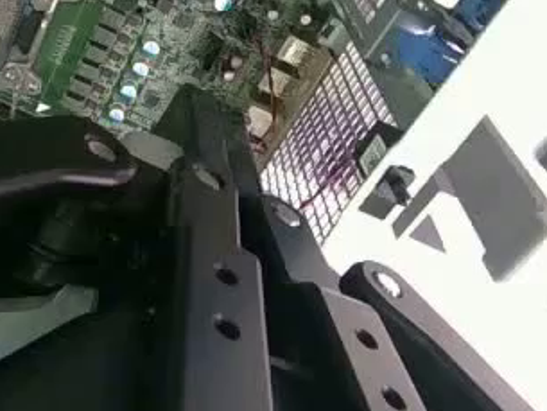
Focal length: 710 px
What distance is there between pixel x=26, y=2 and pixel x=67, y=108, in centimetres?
About 5.9 cm, straight-line.
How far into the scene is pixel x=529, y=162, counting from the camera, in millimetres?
Around 427 mm.
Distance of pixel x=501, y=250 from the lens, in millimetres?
291 mm.
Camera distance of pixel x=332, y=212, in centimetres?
Close to 24.4 cm.
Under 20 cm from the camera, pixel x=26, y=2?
No.
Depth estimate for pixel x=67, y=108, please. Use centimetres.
Estimated at 35.7 cm.
